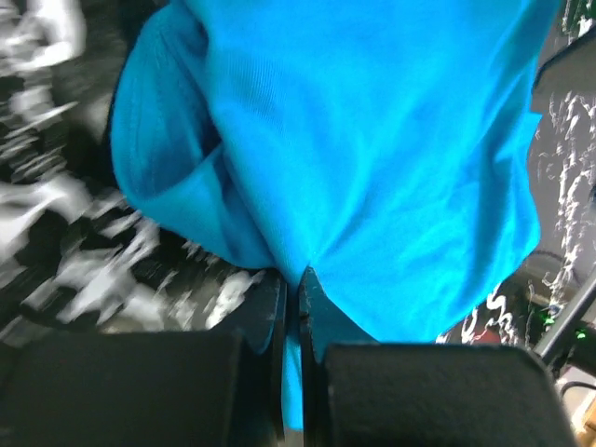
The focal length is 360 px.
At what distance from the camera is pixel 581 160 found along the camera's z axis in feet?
1.128

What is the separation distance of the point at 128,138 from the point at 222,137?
0.093 feet

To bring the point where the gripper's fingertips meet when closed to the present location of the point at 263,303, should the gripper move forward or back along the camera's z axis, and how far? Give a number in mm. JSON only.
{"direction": "back", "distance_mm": 49}

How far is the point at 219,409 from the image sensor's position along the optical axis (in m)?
0.031

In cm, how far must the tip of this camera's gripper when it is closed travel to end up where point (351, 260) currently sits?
3.3

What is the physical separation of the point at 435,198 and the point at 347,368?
0.180 metres

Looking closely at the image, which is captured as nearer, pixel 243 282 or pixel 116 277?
pixel 116 277

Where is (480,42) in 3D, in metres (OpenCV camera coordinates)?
(0.096, -0.098, 0.190)

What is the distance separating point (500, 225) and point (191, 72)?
19.2 centimetres

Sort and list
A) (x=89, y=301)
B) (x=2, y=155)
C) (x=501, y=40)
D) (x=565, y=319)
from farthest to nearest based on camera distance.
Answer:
(x=565, y=319), (x=501, y=40), (x=89, y=301), (x=2, y=155)

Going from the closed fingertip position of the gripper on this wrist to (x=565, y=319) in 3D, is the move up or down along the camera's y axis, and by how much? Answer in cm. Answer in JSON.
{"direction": "down", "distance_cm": 10.9}

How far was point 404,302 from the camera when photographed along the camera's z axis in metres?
0.195

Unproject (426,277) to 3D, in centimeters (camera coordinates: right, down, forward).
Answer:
(7.0, 2.8, 20.1)

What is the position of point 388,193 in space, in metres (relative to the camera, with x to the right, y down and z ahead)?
(0.043, -0.016, 0.173)

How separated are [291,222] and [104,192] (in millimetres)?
62

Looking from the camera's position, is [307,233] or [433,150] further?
[433,150]

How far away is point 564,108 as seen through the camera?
0.286 m

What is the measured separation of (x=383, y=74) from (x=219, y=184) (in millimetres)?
89

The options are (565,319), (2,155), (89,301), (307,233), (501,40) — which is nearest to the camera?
(2,155)

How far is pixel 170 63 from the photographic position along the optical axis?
0.368ft

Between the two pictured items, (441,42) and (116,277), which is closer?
(116,277)

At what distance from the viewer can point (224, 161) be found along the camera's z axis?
4.87 inches

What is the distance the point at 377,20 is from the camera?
0.485ft

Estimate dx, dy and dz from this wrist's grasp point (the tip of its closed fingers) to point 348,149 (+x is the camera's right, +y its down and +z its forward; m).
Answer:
(0.023, -0.052, 0.003)

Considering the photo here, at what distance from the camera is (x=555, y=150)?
0.987ft

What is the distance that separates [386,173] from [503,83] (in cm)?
10.0

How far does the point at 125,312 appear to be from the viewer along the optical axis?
0.422 ft
